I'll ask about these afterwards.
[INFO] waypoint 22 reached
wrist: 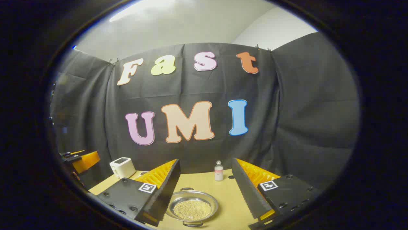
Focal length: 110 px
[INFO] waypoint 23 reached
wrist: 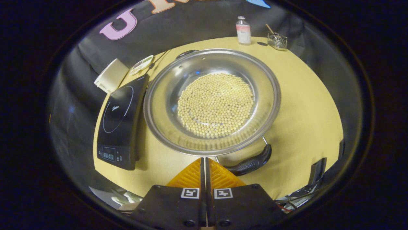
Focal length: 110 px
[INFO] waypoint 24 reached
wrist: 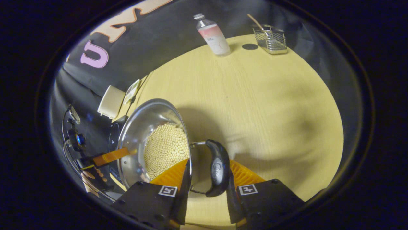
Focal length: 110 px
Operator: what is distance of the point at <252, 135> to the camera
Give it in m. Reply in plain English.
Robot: The picture puts the point at <252, 135> at a depth of 0.170 m.
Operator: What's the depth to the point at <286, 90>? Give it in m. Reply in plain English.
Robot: Measured from the camera, the point at <286, 90> is 0.162 m away.
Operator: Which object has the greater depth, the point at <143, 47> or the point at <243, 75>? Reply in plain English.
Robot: Looking at the point at <143, 47> and the point at <243, 75>, the one further back is the point at <143, 47>.
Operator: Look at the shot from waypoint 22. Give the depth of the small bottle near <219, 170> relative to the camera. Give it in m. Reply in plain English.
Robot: The distance between the camera and the small bottle near <219, 170> comes out to 0.613 m.
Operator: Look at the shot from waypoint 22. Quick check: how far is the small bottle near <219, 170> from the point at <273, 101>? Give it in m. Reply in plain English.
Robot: Measured point to point, the small bottle near <219, 170> and the point at <273, 101> are 0.773 m apart.
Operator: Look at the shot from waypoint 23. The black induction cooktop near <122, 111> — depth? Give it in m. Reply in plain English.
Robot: The distance between the camera and the black induction cooktop near <122, 111> comes out to 0.256 m.
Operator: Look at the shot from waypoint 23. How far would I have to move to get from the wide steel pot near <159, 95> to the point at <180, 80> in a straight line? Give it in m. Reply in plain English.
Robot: Between the wide steel pot near <159, 95> and the point at <180, 80>, the distance is 0.079 m.
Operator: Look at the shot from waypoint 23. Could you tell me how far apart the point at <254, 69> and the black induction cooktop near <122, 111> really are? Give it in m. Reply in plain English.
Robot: The black induction cooktop near <122, 111> lies at a distance from the point at <254, 69> of about 0.399 m.
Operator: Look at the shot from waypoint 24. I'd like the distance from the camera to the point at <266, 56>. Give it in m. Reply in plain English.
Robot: The point at <266, 56> is at a depth of 0.214 m.
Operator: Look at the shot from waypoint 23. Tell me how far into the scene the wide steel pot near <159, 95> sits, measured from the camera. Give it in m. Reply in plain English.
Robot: From where the picture was taken, the wide steel pot near <159, 95> is about 0.241 m away.
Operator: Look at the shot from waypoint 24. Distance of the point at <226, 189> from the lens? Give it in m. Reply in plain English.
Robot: Relative to the camera, the point at <226, 189> sits at a depth of 0.083 m.
